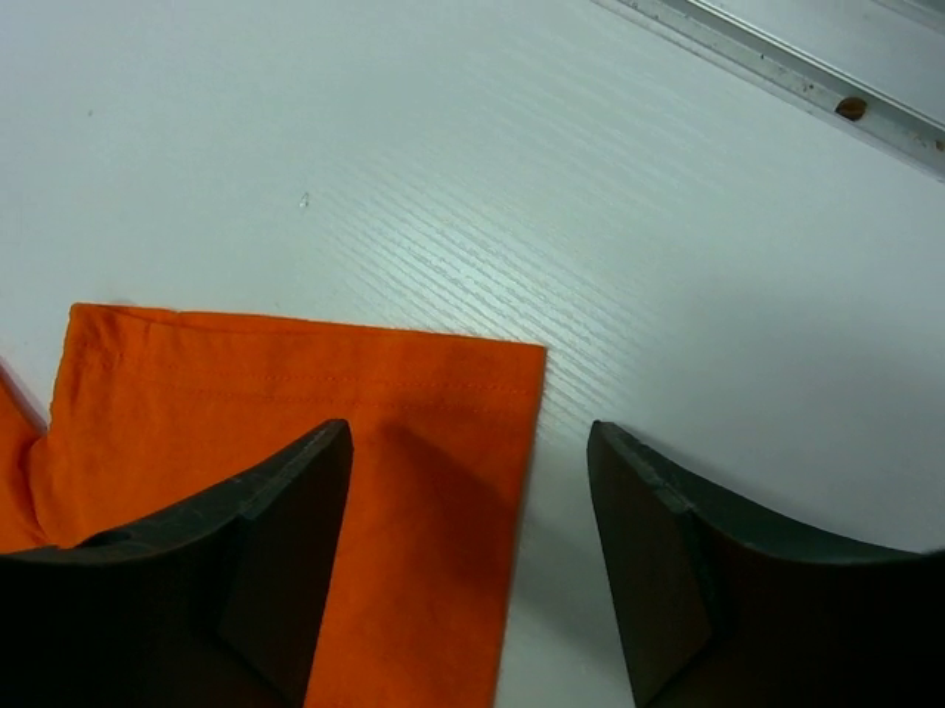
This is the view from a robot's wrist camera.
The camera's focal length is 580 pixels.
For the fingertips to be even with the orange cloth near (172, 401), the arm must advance 2.8 cm.
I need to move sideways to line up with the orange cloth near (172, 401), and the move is 9.6 cm left.
